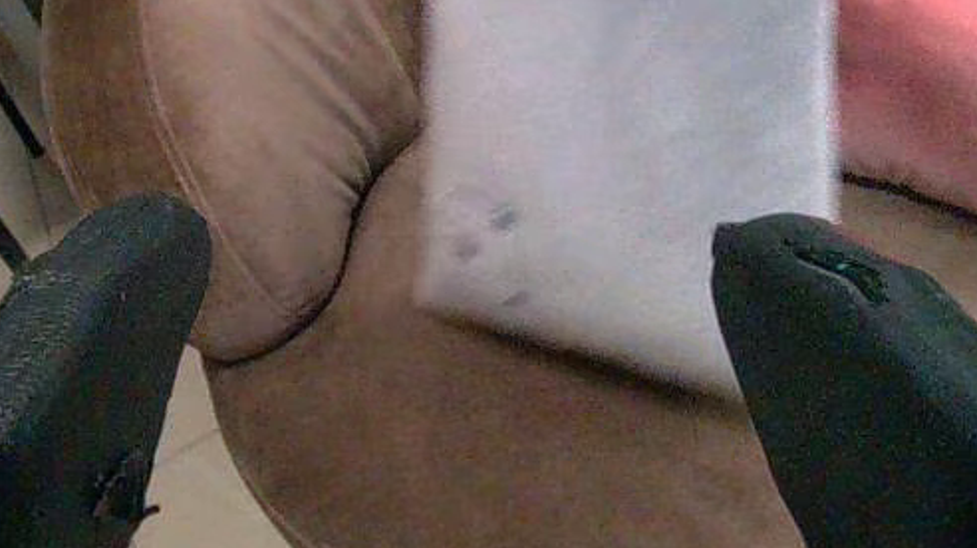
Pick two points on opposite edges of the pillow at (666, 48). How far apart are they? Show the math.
True size ≈ 18.0 cm
Edge pixels: (429, 48), (829, 48)
Size in the image = 829 - 429 = 400 px
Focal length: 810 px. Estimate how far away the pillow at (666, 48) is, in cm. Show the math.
Depth = focal length · true size / size in the image = 810 · 18.0 / 400 = 36.5 cm
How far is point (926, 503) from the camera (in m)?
0.066
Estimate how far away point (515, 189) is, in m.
0.397
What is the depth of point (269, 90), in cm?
58.7
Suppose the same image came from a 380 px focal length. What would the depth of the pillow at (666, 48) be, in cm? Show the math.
Depth = focal length · true size / size in the image = 380 · 18.0 / 400 = 17.1 cm
